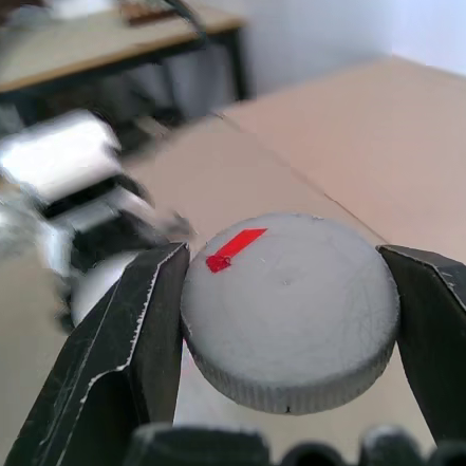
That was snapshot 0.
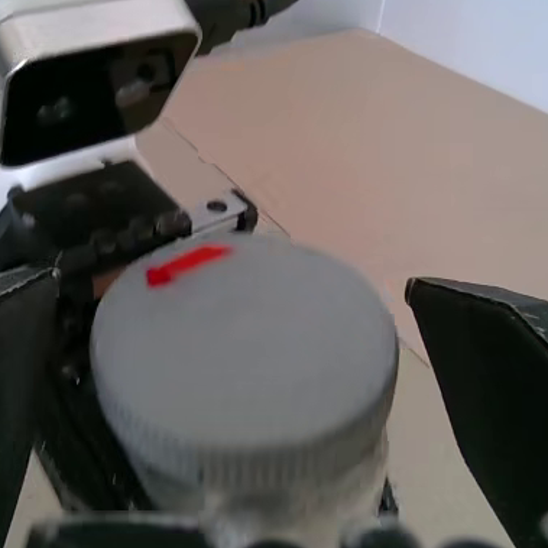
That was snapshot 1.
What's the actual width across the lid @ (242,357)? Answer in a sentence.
A gripper closing on the lid @ (242,357) needs an opening of about 0.047 metres.
